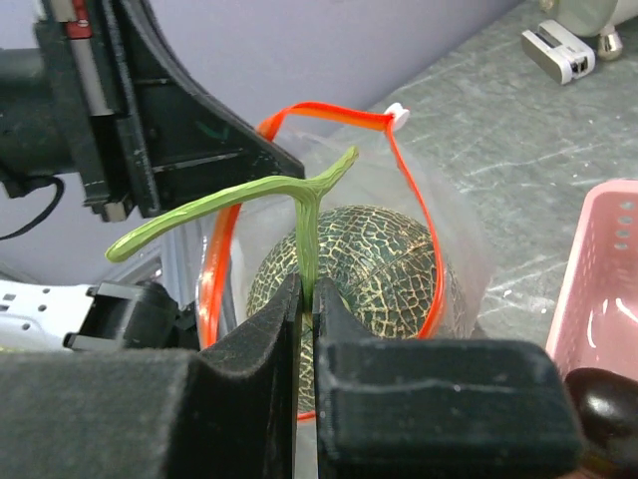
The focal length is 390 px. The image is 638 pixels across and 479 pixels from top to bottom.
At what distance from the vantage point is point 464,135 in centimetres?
47.7

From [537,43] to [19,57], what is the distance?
519 millimetres

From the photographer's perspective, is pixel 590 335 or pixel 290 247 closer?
pixel 290 247

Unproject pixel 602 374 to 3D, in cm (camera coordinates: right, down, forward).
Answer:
(17.1, 8.5, 23.9)

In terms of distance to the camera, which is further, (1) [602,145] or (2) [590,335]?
(1) [602,145]

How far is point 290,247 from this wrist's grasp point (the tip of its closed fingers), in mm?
46

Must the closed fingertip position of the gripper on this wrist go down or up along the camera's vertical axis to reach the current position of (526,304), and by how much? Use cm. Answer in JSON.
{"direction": "down", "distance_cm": 4.1}

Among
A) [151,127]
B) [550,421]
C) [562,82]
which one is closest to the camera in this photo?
[550,421]

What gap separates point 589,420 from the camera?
8.87 inches

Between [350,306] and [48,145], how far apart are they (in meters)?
0.149

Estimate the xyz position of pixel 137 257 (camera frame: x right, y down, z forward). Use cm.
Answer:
(-31.8, 3.6, 65.5)

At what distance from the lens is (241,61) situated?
531 millimetres

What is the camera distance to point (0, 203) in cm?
54.3

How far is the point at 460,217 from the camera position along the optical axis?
400 millimetres

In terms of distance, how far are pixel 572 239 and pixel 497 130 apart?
171 millimetres

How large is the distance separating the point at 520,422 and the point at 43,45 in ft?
0.618

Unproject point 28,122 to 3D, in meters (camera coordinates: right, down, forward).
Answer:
(-0.126, -0.048, 0.163)

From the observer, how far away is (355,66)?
58.8 centimetres

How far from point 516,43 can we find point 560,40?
3.32 inches

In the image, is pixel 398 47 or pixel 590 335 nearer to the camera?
pixel 590 335

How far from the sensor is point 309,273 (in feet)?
0.464

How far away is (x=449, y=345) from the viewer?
35 mm

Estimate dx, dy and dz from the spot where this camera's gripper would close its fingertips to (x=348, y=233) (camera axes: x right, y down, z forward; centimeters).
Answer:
(1.4, -1.9, 4.1)

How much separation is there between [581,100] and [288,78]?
372 mm

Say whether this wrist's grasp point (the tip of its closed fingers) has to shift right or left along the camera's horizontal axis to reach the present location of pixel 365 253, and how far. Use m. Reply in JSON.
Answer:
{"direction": "right", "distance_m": 0.021}

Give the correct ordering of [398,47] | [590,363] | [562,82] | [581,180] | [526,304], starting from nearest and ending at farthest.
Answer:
[590,363], [526,304], [581,180], [562,82], [398,47]

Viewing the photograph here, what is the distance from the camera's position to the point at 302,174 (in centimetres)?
22.2
